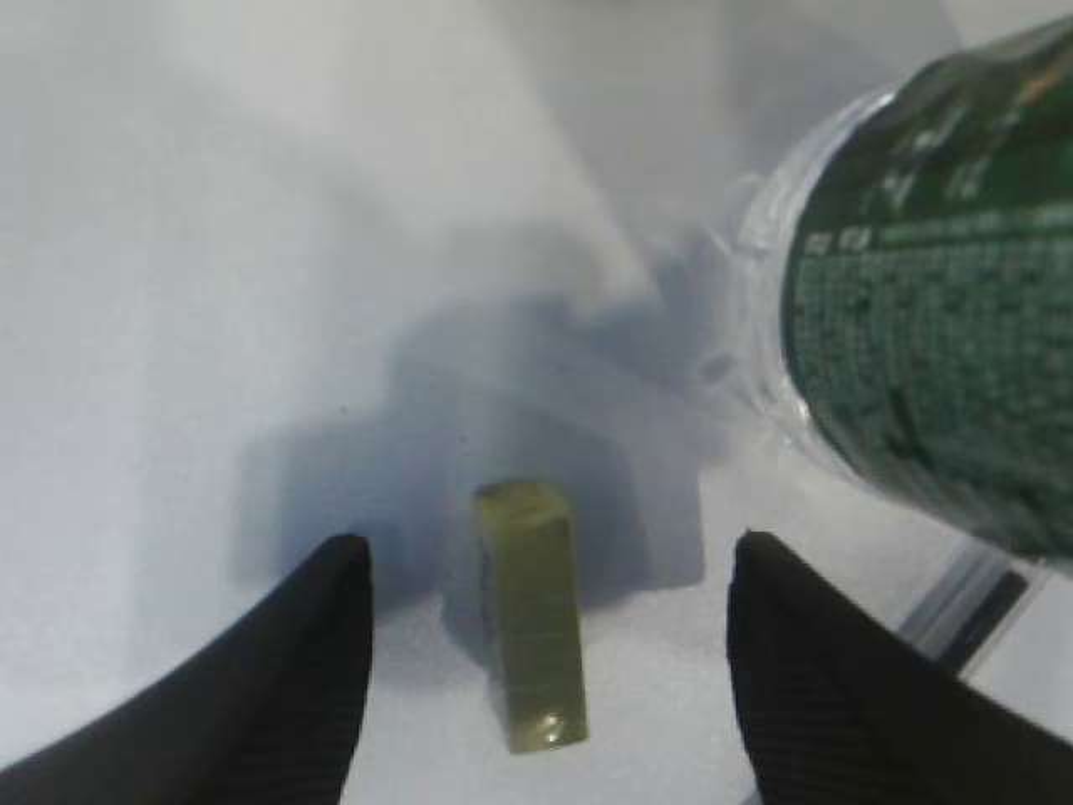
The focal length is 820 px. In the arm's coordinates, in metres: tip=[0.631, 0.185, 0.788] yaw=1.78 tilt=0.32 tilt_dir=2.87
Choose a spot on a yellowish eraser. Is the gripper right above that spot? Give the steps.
Yellowish eraser: pixel (527, 519)
Where the gripper would land: (552, 593)
Error right in the picture ≈ -0.005 m
Error up in the picture ≈ 0.014 m
Picture right, in the arm's axes = (cos(yaw), sin(yaw)) = (cos(1.78), sin(1.78)) = (-0.208, 0.978)
Picture up, in the arm's axes = (-sin(yaw), cos(yaw)) = (-0.978, -0.208)
Move = error right × picture right + error up × picture up = -0.005 × (-0.208, 0.978) + 0.014 × (-0.978, -0.208) = (-0.013, -0.008) m
New position = tip + move = (0.631, 0.185) + (-0.013, -0.008) = (0.618, 0.177) m
Distance to move = √((-0.013)² + (-0.008)²) = 0.015 m
Lined up (within 0.02 m)? 0.015 < 0.02, so yes
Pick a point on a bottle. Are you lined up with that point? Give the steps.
Bottle: pixel (902, 252)
Where the gripper would land: (552, 593)
Error right in the picture ≈ 0.024 m
Error up in the picture ≈ 0.047 m
Picture right, in the arm's axes = (cos(yaw), sin(yaw)) = (cos(1.78), sin(1.78)) = (-0.208, 0.978)
Picture up, in the arm's axes = (-sin(yaw), cos(yaw)) = (-0.978, -0.208)
Move = error right × picture right + error up × picture up = 0.024 × (-0.208, 0.978) + 0.047 × (-0.978, -0.208) = (-0.051, 0.014) m
New position = tip + move = (0.631, 0.185) + (-0.051, 0.014) = (0.580, 0.199) m
Distance to move = √((-0.051)² + 0.014²) = 0.053 m
Lined up (within 0.02 m)? 0.053 ≥ 0.02, so no
